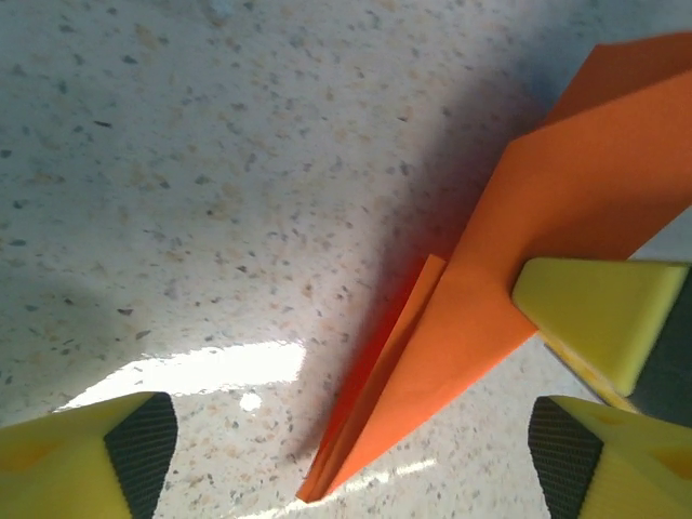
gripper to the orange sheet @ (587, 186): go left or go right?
right
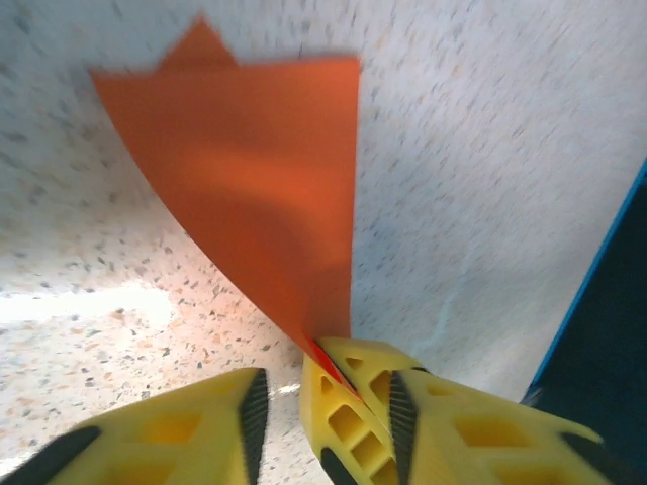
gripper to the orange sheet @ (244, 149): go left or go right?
left
